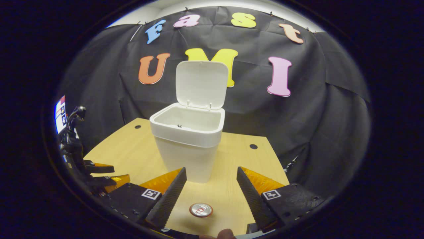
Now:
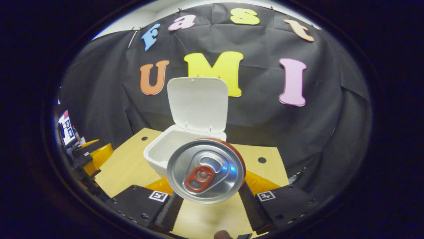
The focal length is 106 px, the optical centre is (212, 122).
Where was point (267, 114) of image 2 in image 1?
[256, 103]
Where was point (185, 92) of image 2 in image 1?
[192, 73]
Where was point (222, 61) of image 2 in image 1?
[219, 57]
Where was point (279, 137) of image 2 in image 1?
[268, 126]
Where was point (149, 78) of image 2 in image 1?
[149, 68]
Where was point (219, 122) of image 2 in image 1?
[218, 100]
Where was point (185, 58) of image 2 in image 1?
[186, 52]
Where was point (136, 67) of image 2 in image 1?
[137, 59]
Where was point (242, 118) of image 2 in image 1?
[234, 106]
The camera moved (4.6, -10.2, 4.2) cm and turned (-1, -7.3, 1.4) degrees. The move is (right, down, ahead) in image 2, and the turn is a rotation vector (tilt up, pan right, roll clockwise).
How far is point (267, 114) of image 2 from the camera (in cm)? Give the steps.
Match in image 1: (256, 103)
Lens distortion: too large to triangulate
Depth ≈ 53.4 cm
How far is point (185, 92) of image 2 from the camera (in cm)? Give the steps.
Match in image 1: (192, 73)
Lens distortion: too large to triangulate
Depth ≈ 29.3 cm
